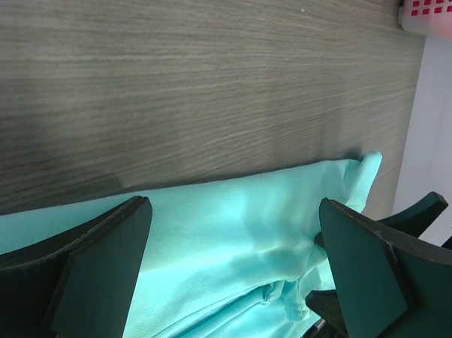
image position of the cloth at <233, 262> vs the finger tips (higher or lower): lower
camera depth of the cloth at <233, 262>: 0.22 m
